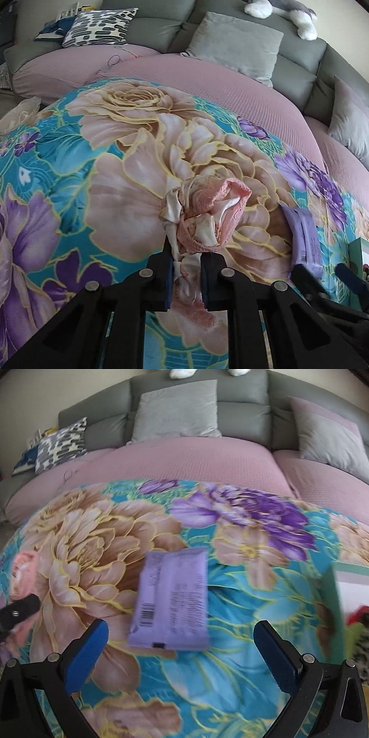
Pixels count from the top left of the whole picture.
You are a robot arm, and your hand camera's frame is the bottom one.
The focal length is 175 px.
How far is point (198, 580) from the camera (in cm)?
14.5
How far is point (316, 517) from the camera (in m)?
0.201
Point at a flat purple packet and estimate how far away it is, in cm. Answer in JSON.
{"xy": [172, 599], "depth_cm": 13.4}
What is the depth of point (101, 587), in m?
0.167
